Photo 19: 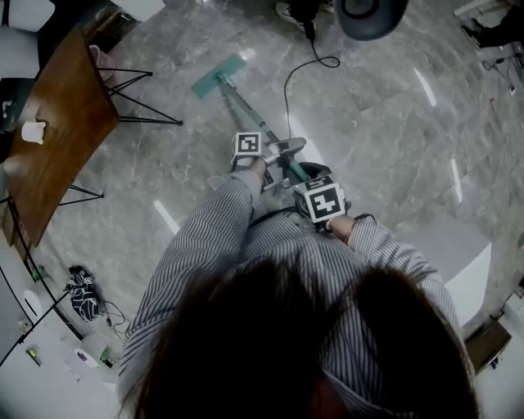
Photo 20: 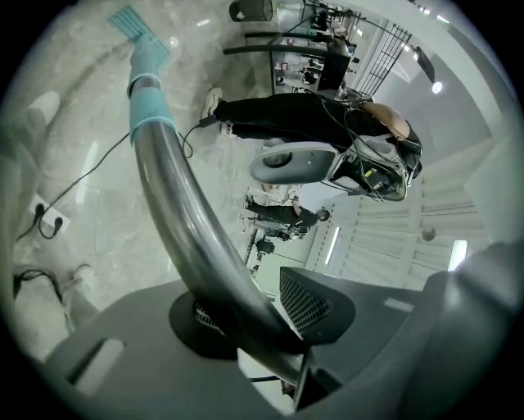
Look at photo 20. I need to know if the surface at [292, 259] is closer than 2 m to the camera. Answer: No
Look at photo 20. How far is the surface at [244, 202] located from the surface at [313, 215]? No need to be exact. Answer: 1.4 m
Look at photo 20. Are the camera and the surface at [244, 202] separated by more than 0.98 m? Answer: Yes
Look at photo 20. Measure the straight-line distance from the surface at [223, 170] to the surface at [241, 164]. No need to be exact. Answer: 0.5 m
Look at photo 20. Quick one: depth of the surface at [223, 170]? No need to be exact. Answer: 1.2 m
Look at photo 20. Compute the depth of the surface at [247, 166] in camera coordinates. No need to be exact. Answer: 1.9 m
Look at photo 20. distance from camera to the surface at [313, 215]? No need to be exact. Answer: 2.4 m
